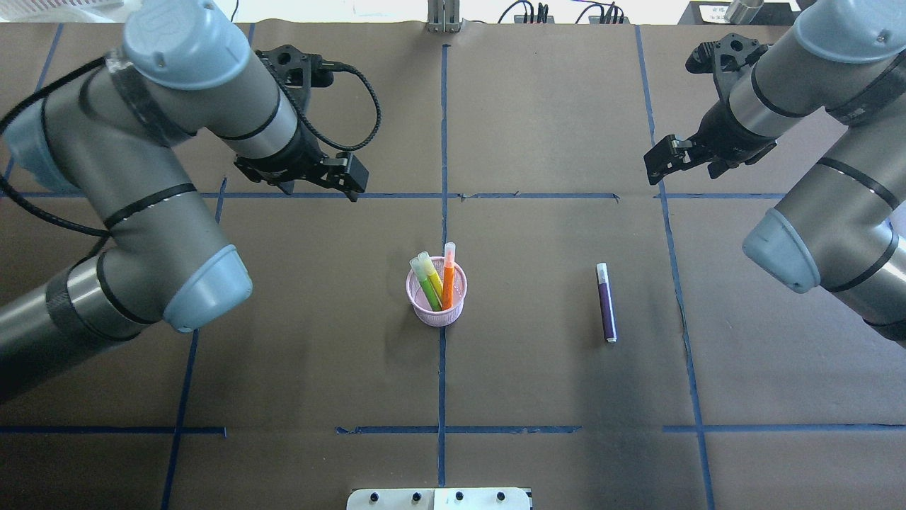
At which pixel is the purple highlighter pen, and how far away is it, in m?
(603, 275), 0.837 m
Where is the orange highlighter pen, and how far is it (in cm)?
(448, 263), 73.8 cm
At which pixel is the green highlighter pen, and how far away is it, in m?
(416, 265), 0.737 m
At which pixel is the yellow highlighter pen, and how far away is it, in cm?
(429, 267), 74.7 cm
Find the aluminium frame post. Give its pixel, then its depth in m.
(443, 15), 0.992 m
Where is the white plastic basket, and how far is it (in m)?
(20, 10), 1.140 m
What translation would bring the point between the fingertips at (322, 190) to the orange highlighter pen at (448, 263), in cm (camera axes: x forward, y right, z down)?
6.9, 16.9, 9.9
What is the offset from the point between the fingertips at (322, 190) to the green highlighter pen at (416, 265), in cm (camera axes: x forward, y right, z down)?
6.8, 12.2, 10.3
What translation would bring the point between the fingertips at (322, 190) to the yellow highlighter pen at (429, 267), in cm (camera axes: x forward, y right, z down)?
7.8, 14.1, 10.5
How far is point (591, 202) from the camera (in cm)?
89.3
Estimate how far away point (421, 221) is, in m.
0.879
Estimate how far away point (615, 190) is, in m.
0.899
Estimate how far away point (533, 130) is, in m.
0.945
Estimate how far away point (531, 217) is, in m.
0.883
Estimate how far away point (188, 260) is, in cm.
39.8
